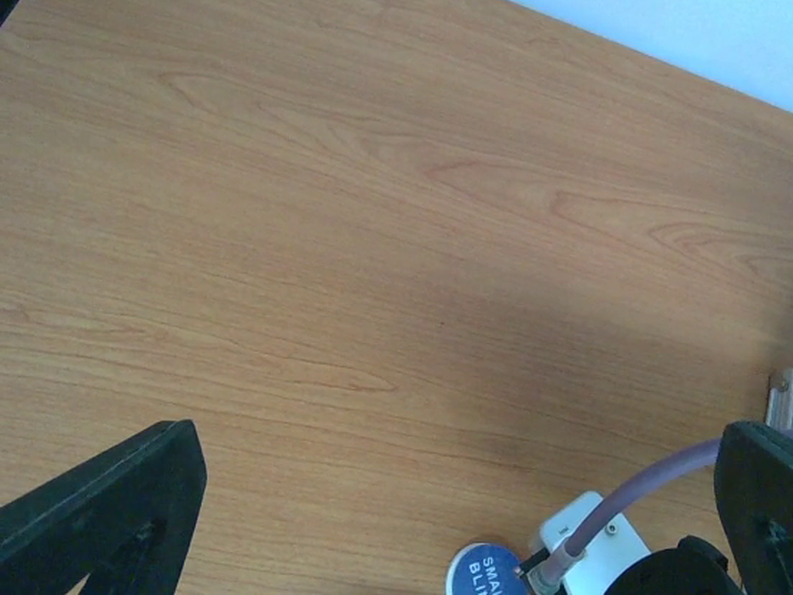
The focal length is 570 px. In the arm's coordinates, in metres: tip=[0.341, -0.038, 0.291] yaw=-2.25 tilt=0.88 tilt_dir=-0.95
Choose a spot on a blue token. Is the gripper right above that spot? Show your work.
Blue token: at (481, 569)
Spot straight below the gripper: (320, 480)
Gap right in the image ≈ 0.100 m
Gap up in the image ≈ -0.050 m
Image right, in the arm's axes = (cos(yaw), sin(yaw)) = (cos(-2.25), sin(-2.25)) = (-0.628, -0.778)
Image up, in the arm's axes = (-sin(yaw), cos(yaw)) = (0.778, -0.628)
Move = gap right × image right + gap up × image up = 0.100 × (-0.628, -0.778) + (-0.050) × (0.778, -0.628) = (-0.102, -0.046) m
Target = tip + move = (0.341, -0.038) + (-0.102, -0.046) = (0.239, -0.084) m
Length of the move = √((-0.102)² + (-0.046)²) = 0.112 m
Lined up (within 0.02 m)? 0.112 ≥ 0.02, so no
